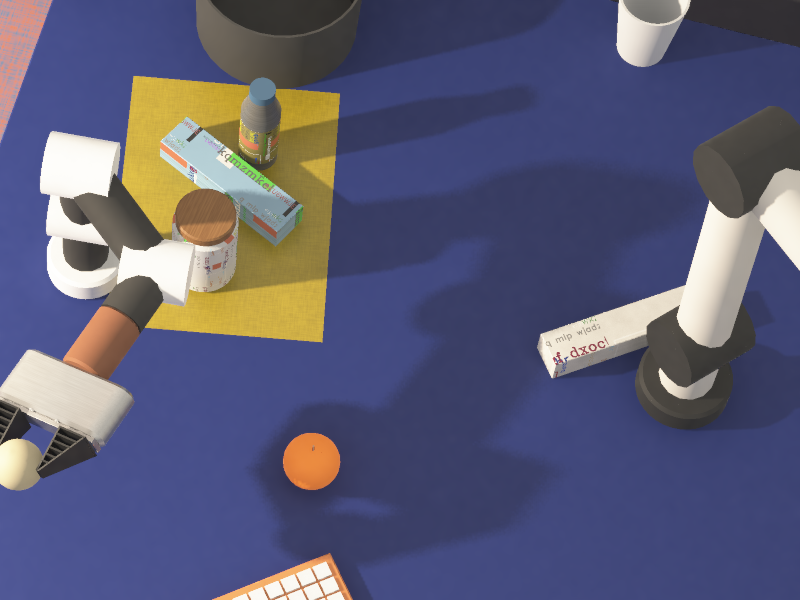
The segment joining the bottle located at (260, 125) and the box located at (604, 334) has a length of 0.5m.
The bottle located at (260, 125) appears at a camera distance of 3.4m.
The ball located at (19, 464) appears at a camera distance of 3.1m.
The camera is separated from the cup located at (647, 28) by 3.5m.
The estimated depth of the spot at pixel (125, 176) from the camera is 3.5m.
